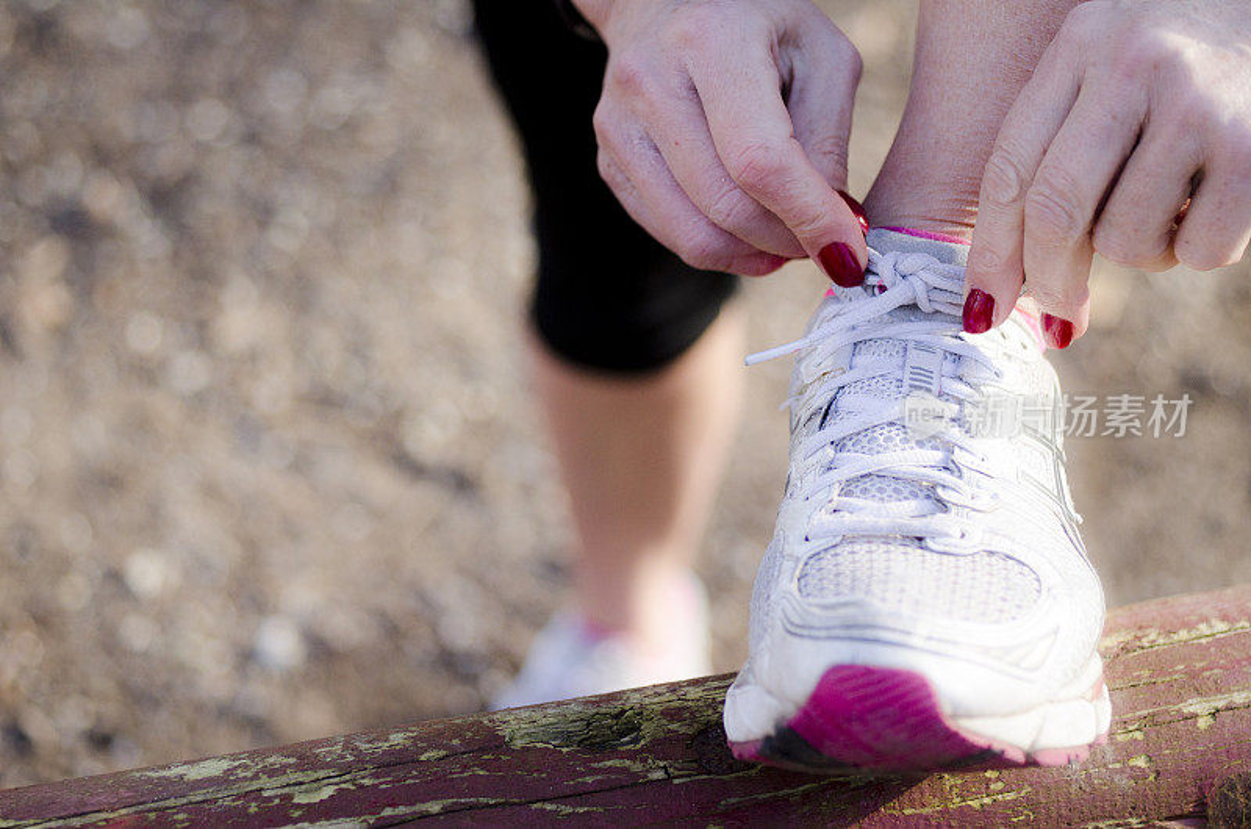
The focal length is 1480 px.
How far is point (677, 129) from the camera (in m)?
0.48
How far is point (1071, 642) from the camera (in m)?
0.41
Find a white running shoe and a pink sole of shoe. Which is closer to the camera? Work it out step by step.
White running shoe: pixel (923, 545), depth ≈ 42.6 cm
Pink sole of shoe: pixel (884, 731), depth ≈ 37.8 cm
Comparison: 37.8 < 42.6
Closer to the camera: pink sole of shoe
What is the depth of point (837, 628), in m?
0.40
